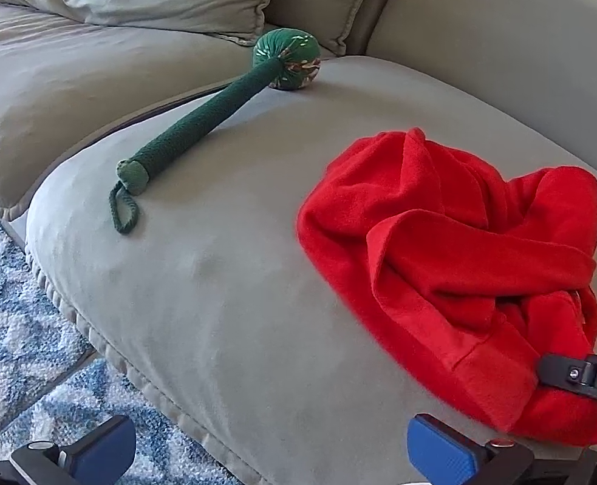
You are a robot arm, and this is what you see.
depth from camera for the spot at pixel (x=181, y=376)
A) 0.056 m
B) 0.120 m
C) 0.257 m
C) 0.257 m
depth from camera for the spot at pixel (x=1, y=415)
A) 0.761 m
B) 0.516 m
B) 0.516 m
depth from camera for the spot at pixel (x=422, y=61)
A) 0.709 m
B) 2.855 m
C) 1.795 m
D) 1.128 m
A) 0.709 m
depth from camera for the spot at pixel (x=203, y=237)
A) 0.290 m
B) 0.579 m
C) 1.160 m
A) 0.290 m
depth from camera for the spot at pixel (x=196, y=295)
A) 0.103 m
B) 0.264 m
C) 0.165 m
B) 0.264 m
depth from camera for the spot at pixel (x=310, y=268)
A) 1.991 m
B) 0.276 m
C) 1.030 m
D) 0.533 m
B) 0.276 m
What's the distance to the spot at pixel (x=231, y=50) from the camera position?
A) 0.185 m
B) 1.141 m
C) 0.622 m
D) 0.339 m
C) 0.622 m
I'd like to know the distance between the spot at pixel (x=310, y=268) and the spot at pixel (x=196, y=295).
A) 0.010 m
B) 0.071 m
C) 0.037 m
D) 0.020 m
B) 0.071 m
